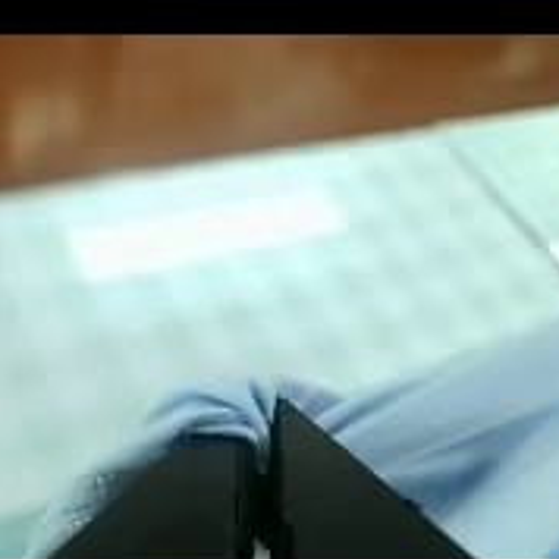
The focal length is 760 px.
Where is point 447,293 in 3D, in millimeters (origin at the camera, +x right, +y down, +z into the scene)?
(198, 17, 891)

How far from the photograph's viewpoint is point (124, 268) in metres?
0.779

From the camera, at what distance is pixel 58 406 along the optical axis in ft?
2.166

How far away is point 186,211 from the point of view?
2.800ft

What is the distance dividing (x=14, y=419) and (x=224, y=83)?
505mm

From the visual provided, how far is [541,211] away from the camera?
1038 mm

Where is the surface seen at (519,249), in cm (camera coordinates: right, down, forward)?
(31.0, -3.8, 97.8)

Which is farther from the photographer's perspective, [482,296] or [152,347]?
[482,296]

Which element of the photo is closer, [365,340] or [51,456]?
[51,456]

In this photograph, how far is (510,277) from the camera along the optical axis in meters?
0.940

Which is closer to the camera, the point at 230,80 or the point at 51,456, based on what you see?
the point at 51,456

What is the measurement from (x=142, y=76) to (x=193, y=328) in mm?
332

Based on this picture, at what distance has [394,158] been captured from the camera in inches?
40.01

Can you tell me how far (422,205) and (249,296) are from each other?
29.7 centimetres

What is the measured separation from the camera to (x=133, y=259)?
2.593 feet

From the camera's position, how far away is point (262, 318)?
790 mm

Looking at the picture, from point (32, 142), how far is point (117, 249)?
166 millimetres

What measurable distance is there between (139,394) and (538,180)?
67.7 centimetres

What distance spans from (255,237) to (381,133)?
0.286m

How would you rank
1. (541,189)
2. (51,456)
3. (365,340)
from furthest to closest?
(541,189)
(365,340)
(51,456)

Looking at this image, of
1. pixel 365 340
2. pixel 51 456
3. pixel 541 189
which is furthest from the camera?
pixel 541 189

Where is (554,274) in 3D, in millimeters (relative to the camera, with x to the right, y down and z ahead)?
(351, -6, 967)

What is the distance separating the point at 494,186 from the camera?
3.406ft
